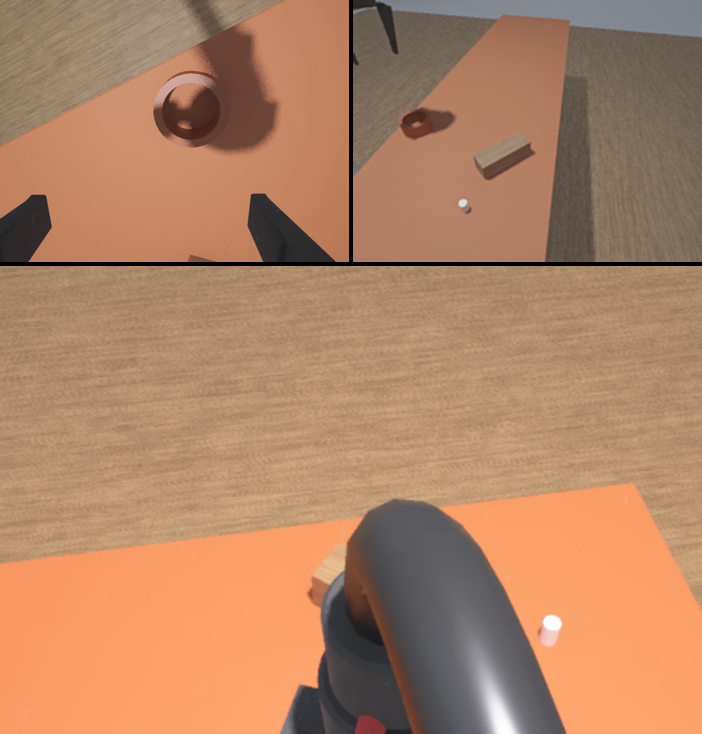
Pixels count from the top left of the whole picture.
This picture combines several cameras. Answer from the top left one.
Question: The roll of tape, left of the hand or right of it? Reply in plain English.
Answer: Right!

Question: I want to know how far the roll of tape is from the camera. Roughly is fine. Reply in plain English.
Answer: 35 cm from the camera.

